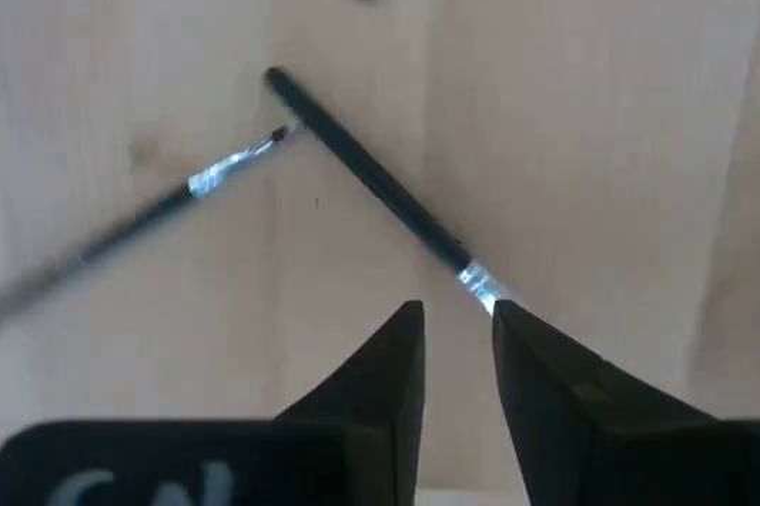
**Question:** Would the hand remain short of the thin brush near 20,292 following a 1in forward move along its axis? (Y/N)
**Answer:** Y

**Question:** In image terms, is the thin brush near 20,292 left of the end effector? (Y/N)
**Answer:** Y

